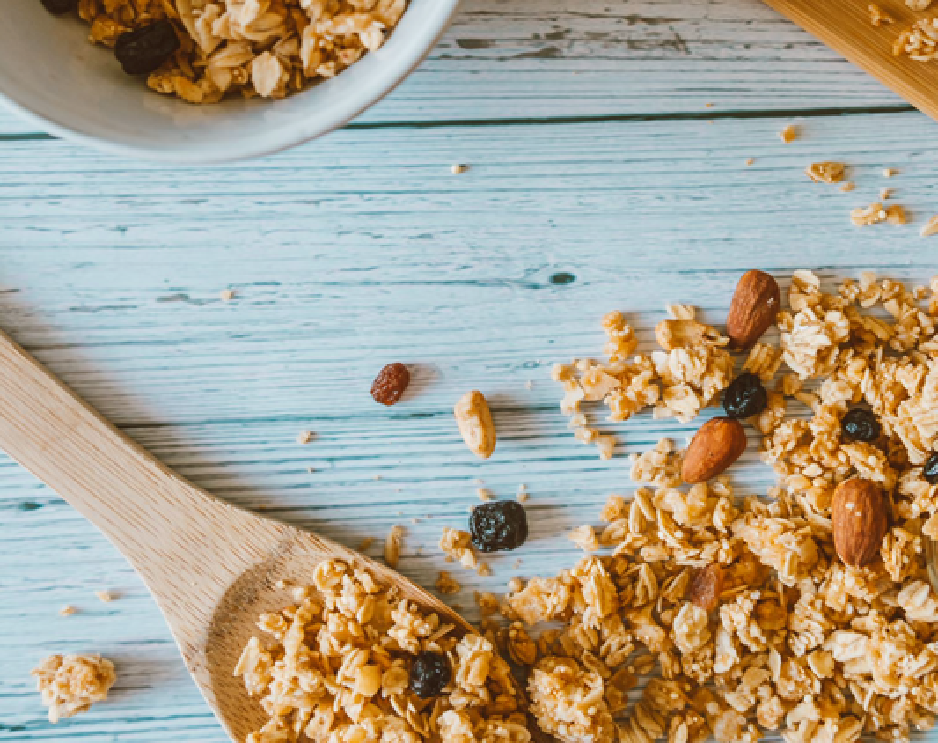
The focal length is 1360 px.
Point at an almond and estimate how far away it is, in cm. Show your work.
Pixel: (859, 522)
Edge pixels: (859, 478), (859, 566)
Size in pixels = 566 - 478 = 88 px
Actual size ≈ 2.2 cm
Depth = focal length × actual size / size in pixels = 1360 × 2.2 / 88 = 34.0 cm
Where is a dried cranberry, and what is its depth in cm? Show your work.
Pixel: (146, 48)
Edge pixels: (118, 60), (175, 32)
Size in pixels = √((175 - 118)² + (60 - 32)²) = 64 px
Actual size ≈ 1.4 cm
Depth = focal length × actual size / size in pixels = 1360 × 1.4 / 64 = 29.7 cm
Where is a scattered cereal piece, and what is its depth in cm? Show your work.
Pixel: (73, 684)
Edge pixels: (39, 691), (115, 673)
Size in pixels = √((115 - 39)² + (691 - 673)²) = 78 px
Actual size ≈ 2.0 cm
Depth = focal length × actual size / size in pixels = 1360 × 2.0 / 78 = 34.9 cm
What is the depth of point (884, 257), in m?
0.36
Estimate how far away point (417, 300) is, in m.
0.35
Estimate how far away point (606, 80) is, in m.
0.35
